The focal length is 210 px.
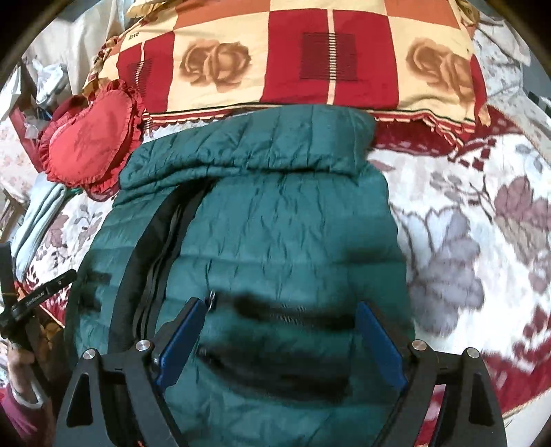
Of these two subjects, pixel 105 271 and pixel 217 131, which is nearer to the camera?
pixel 105 271

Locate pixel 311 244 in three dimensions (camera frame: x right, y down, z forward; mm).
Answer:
(27, 1, 165)

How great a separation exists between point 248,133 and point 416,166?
23.9 centimetres

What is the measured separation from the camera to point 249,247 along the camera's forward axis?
0.177 metres

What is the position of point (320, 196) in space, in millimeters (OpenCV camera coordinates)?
(41, -45, 195)

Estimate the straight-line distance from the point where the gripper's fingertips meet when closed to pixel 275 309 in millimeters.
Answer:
16

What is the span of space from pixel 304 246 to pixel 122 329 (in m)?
0.194

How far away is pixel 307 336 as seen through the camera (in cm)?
12.8

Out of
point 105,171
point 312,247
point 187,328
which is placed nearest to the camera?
point 187,328

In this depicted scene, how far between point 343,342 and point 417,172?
0.815 feet

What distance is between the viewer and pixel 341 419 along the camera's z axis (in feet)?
0.303

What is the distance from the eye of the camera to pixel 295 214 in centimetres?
18.7

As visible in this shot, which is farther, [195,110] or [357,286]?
[195,110]

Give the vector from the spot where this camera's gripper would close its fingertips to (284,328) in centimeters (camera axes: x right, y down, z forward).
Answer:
(0.3, 2.0, 0.5)

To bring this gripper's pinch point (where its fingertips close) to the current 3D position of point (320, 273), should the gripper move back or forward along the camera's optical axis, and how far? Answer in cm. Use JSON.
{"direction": "forward", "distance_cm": 2.1}

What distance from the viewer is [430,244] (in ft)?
0.547

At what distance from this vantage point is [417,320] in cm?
13.5

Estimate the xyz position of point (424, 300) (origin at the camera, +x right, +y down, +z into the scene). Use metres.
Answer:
(0.121, 0.046, 0.141)

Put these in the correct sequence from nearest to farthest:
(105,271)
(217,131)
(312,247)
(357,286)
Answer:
(357,286)
(312,247)
(105,271)
(217,131)

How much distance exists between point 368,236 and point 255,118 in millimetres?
244

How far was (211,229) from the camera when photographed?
0.199m

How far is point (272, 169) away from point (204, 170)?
9.4 centimetres

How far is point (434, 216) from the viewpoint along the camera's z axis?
183 millimetres

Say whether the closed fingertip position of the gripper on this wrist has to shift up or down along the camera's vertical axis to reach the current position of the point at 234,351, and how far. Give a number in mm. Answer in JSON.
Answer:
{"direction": "down", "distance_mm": 39}

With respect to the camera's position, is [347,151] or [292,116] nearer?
[347,151]

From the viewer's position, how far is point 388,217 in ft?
0.543

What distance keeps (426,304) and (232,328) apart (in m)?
0.155
